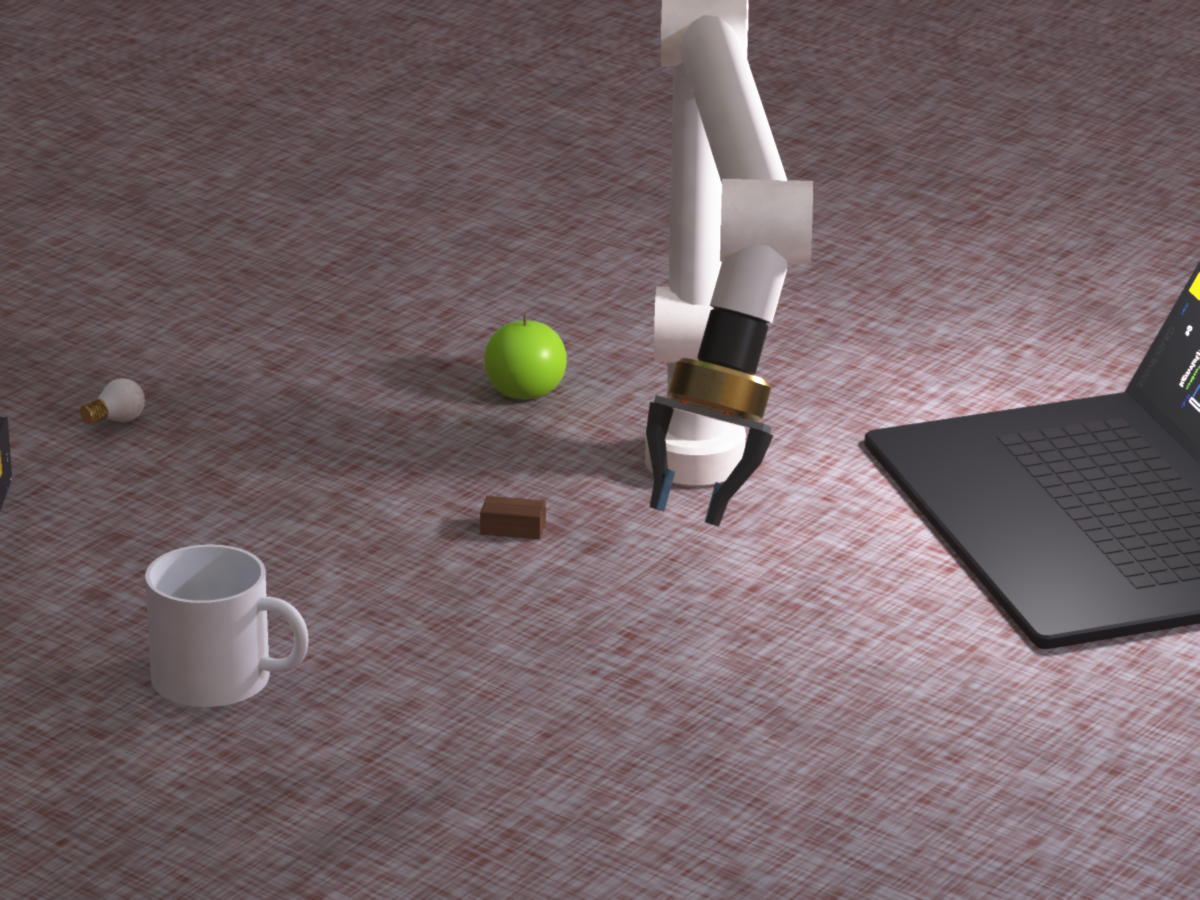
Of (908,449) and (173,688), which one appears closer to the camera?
(173,688)

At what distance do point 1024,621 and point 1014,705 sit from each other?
105mm

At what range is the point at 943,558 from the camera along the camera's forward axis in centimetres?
305.7

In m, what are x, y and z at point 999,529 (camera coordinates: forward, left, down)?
(3.074, -0.310, 0.062)

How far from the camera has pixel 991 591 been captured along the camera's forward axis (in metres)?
3.003

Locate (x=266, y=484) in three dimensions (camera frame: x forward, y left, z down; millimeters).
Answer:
(3161, 266, 28)

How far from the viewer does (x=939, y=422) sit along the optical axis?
127.44 inches

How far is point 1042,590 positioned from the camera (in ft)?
9.806

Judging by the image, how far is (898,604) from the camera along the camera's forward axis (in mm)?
2993

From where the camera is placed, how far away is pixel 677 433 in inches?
124.36

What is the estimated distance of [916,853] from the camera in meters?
2.689

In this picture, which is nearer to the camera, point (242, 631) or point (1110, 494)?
point (242, 631)

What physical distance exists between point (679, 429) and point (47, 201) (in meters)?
0.790

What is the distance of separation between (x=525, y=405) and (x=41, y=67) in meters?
0.895

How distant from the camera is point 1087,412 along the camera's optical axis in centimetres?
325.4

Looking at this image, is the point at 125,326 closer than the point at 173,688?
No

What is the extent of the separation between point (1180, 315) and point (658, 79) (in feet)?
2.734
